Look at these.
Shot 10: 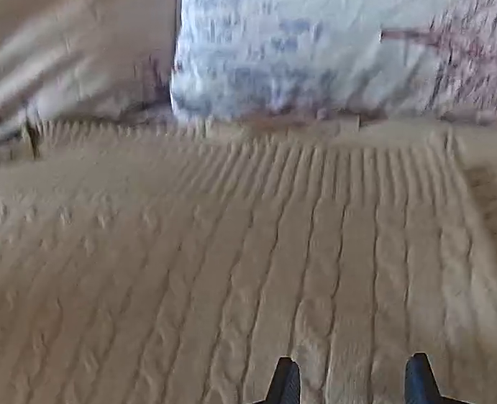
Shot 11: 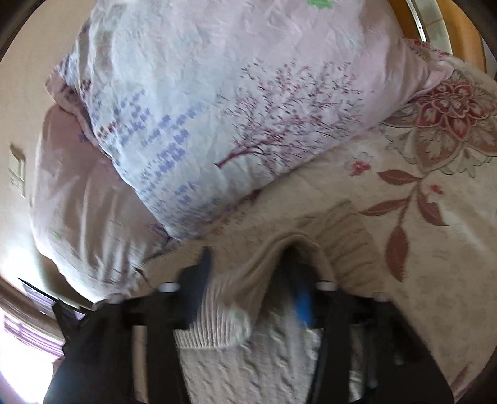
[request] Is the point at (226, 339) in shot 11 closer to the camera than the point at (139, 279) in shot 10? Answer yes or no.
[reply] yes
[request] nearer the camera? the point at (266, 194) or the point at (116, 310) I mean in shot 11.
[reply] the point at (116, 310)
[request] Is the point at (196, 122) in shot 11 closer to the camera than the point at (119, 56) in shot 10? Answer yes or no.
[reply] yes
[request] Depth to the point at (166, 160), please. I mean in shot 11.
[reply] 17.3 cm
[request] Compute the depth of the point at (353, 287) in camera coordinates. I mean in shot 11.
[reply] 9.5 cm
